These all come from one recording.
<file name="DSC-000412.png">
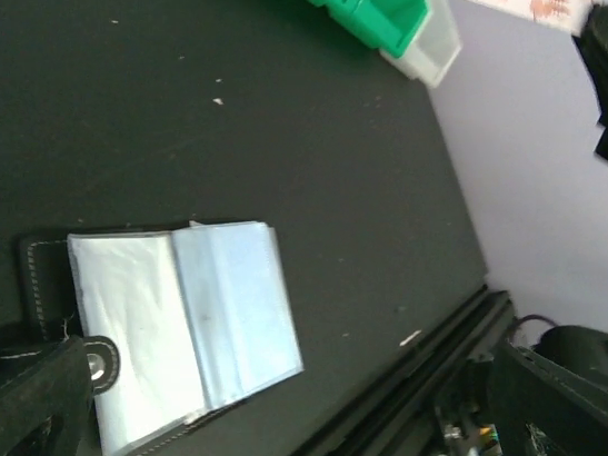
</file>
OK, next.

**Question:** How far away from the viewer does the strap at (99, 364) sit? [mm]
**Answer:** Depth: 161mm.

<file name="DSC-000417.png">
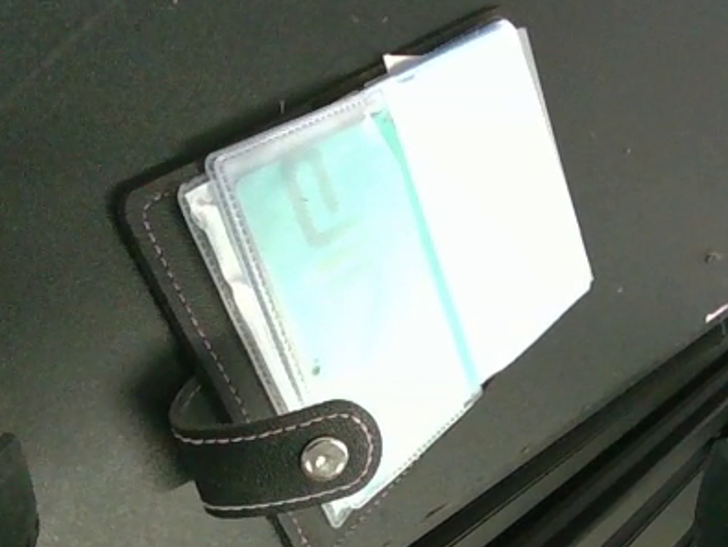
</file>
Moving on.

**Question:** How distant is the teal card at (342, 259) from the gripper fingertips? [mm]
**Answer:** Roughly 87mm.

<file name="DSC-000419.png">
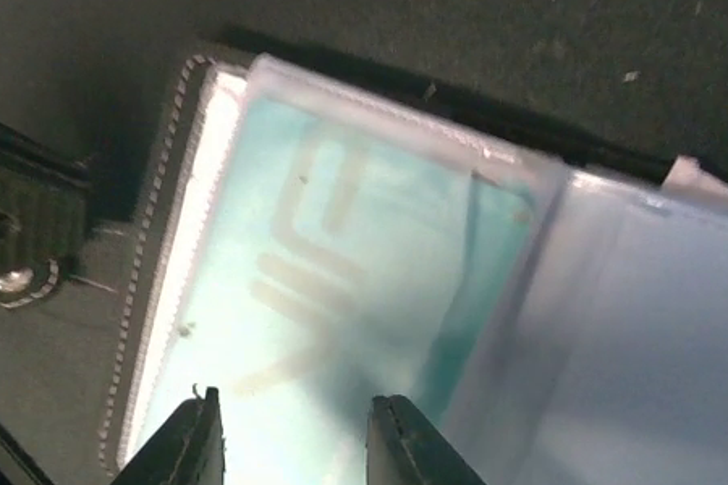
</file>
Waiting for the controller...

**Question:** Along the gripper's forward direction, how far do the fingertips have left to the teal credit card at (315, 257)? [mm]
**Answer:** About 26mm along the axis.

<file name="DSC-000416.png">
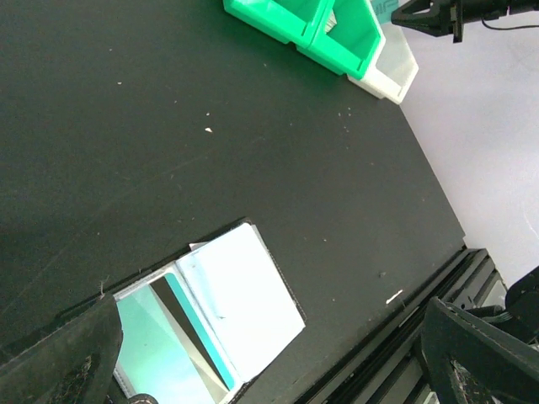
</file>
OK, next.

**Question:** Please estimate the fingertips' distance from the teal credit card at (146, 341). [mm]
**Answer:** Close to 126mm.

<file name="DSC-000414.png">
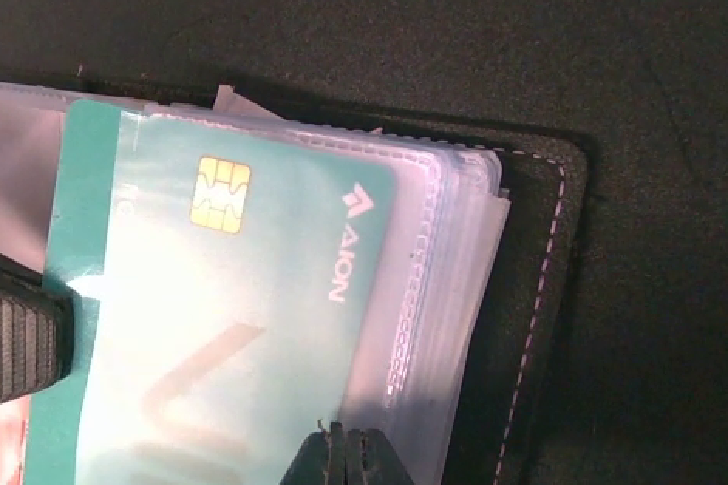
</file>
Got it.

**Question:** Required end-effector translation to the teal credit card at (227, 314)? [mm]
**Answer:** Looks like 20mm left, 18mm up and 15mm forward.

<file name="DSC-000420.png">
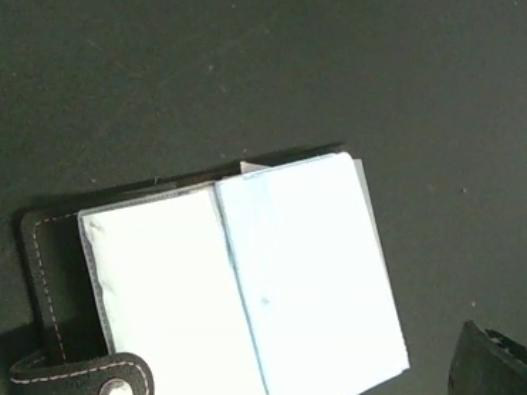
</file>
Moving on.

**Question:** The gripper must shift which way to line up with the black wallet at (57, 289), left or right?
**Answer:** Easy: left.

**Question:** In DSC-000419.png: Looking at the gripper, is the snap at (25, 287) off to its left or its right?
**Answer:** Left for the snap at (25, 287).

